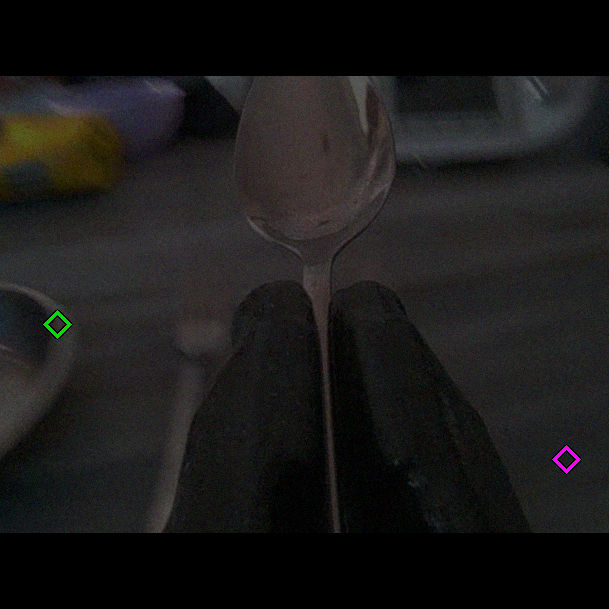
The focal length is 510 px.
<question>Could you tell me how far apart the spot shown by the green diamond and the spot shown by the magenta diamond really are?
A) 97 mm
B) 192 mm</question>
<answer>B</answer>
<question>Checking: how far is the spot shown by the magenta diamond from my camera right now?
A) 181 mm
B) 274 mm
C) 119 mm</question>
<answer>A</answer>
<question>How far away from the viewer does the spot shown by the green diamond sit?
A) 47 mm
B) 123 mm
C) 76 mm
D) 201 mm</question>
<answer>D</answer>
